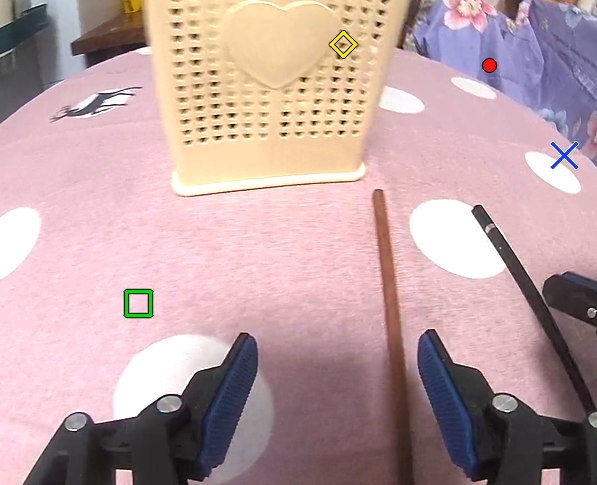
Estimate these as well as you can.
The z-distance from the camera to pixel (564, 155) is 30.6 cm.
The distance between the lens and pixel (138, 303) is 15.9 cm.
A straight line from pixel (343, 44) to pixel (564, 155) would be 32.7 cm long.
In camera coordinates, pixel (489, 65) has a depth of 61.3 cm.
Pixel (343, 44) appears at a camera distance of 15.9 cm.
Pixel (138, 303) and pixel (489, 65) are 80.9 cm apart.
